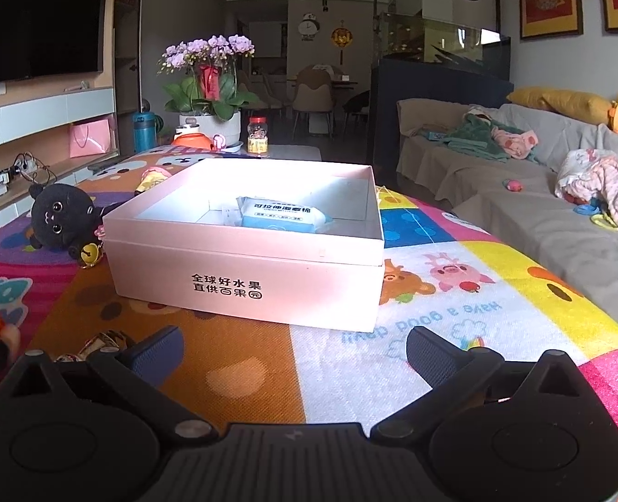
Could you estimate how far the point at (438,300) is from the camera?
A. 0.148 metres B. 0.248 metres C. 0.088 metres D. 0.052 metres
B
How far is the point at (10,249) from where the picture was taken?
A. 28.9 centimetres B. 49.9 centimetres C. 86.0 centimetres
A
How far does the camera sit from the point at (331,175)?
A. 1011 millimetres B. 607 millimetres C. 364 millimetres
C
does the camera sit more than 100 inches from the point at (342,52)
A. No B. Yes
B
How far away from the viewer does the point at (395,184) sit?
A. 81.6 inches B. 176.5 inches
A
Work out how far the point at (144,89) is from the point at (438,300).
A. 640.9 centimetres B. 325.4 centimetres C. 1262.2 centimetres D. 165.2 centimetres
B
